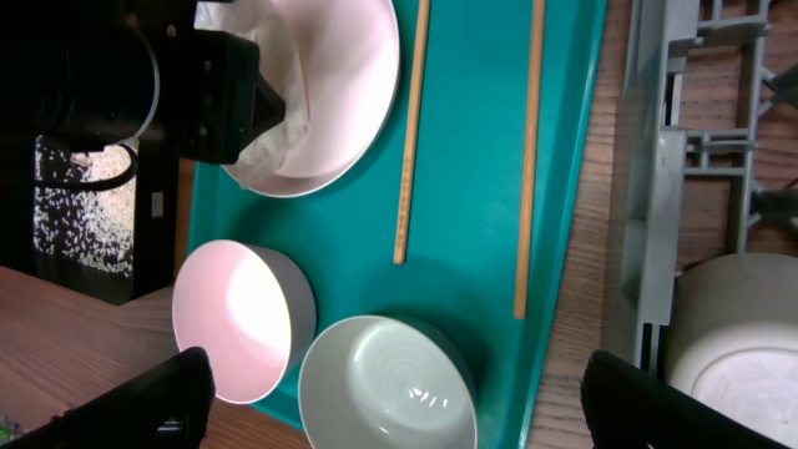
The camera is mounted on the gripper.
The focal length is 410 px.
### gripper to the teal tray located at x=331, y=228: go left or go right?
Left.

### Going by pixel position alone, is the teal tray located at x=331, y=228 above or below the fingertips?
Above.

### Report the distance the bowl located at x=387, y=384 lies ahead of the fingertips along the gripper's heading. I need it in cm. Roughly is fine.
Roughly 14 centimeters.

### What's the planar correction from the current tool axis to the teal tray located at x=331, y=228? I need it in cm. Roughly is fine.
Left: 5 centimeters / down: 6 centimeters.

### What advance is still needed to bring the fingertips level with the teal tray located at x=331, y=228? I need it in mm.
Roughly 206 millimeters.

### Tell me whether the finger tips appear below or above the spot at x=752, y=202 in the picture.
Below.

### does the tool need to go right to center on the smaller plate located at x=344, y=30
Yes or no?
No.

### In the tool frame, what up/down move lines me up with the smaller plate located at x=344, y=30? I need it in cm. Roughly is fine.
Up: 8 centimeters.

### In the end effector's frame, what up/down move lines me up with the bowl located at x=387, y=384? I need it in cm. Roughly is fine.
Down: 15 centimeters.

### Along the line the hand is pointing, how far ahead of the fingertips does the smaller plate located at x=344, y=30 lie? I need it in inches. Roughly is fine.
Roughly 10 inches.

